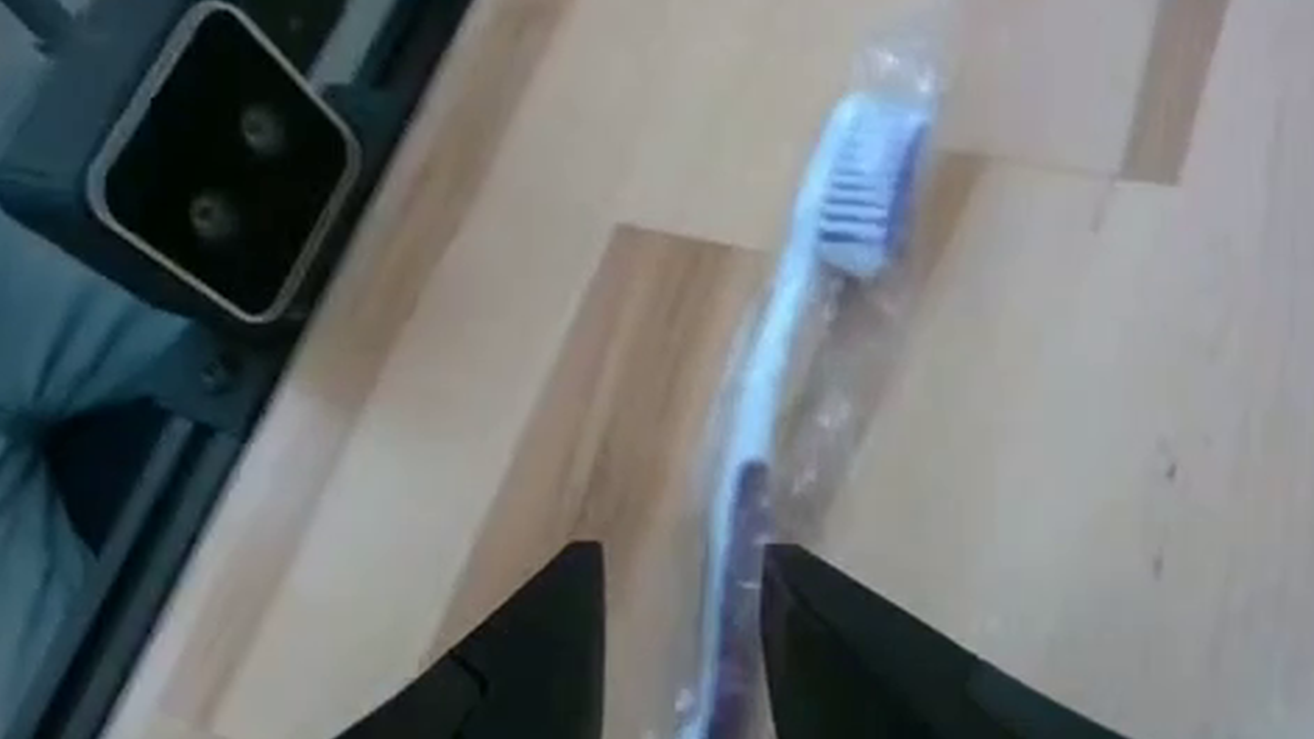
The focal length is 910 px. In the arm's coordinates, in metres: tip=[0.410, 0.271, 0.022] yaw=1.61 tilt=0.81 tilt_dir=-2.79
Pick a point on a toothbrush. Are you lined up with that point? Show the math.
Toothbrush: pixel (849, 230)
Where the gripper would land if it went straight down: (717, 611)
Error right in the image ≈ 0.024 m
Error up in the image ≈ 0.057 m
Image right, in the arm's axes = (cos(yaw), sin(yaw)) = (cos(1.61), sin(1.61)) = (-0.039, 0.999)
Image up, in the arm's axes = (-sin(yaw), cos(yaw)) = (-0.999, -0.039)
Move = error right * image right + error up * image up = 0.024 * (-0.039, 0.999) + 0.057 * (-0.999, -0.039) = (-0.058, 0.022) m
New position = tip + move = (0.410, 0.271) + (-0.058, 0.022) = (0.352, 0.293) m
Distance to move = sqrt((-0.058)^2 + 0.022^2) = 0.062 m
Lined up (within 0.02 m)? 0.062 >= 0.02, so no
